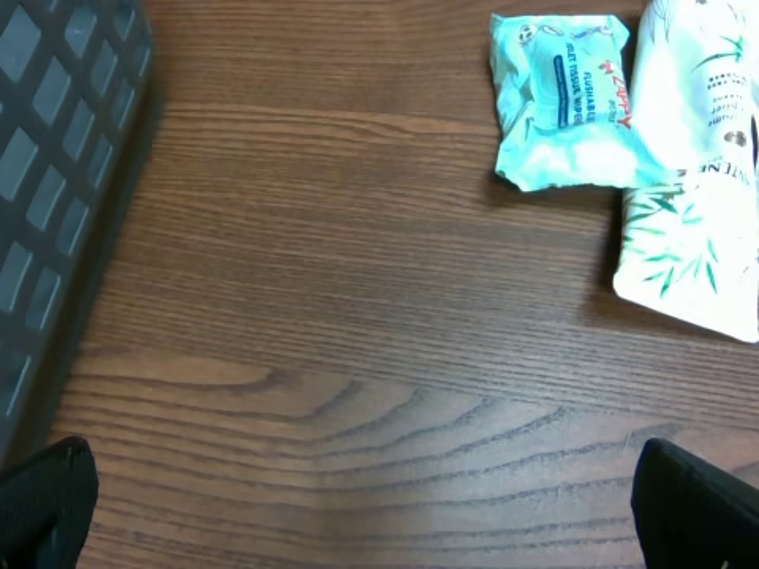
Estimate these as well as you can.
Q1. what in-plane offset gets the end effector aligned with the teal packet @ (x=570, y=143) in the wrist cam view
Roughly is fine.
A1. Right by 104 millimeters, up by 25 millimeters.

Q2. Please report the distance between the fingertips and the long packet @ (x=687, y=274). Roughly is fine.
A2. 199 millimeters.

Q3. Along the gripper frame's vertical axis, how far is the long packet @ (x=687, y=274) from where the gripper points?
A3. Down by 22 millimeters.

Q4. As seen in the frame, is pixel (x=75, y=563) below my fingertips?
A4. Yes.

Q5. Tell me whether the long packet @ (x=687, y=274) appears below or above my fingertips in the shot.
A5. Above.

